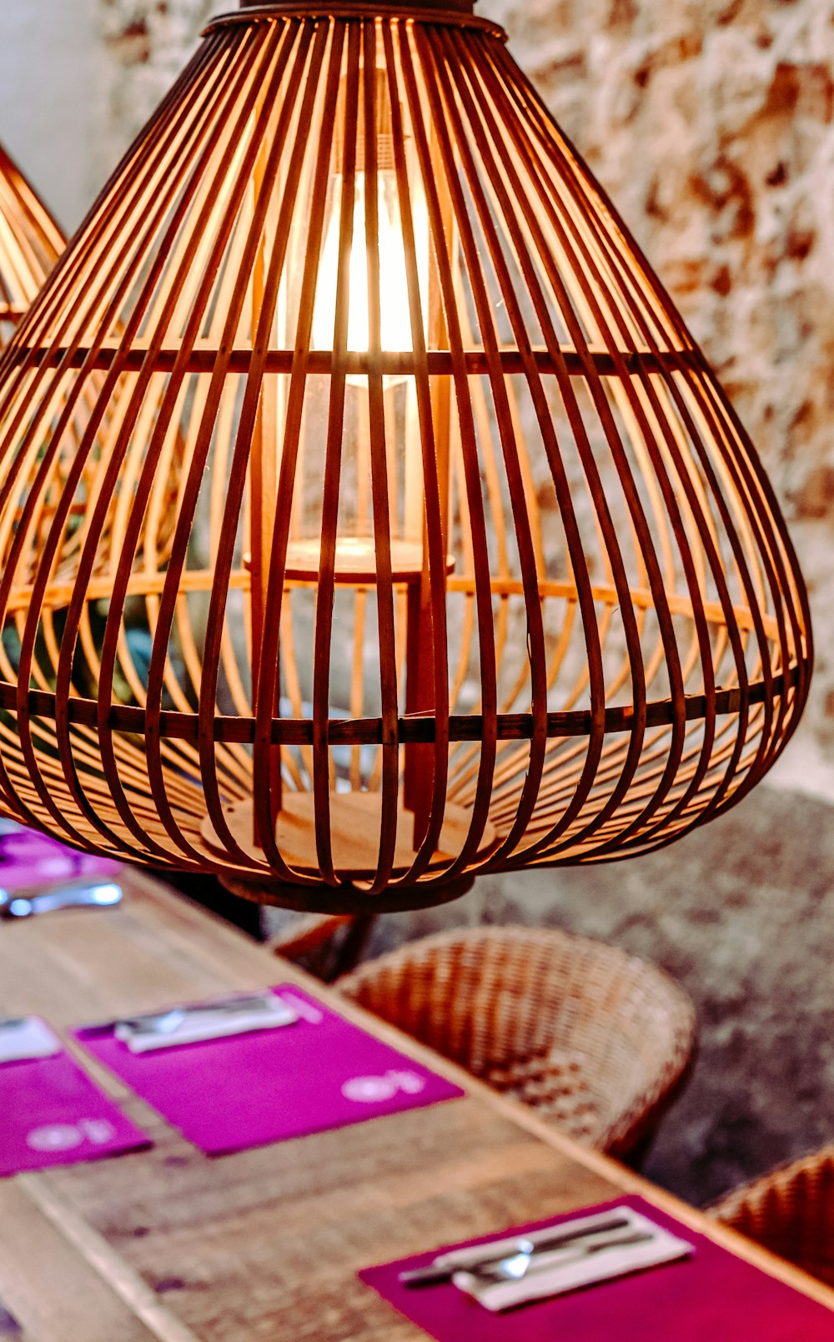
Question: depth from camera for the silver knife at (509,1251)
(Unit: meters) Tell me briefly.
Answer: Looks like 1.8 m.

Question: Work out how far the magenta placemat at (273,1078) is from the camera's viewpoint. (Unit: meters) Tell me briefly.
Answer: Its depth is about 2.1 m.

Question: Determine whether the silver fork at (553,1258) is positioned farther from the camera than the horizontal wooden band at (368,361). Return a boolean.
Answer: true

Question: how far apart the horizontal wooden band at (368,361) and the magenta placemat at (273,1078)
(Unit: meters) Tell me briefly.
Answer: 1.1 m

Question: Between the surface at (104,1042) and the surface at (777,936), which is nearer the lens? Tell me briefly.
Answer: Pretty sure it's the surface at (104,1042).

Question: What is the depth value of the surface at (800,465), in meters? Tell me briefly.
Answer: About 2.4 m.

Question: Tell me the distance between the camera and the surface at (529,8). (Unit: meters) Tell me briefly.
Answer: About 2.8 m from the camera.

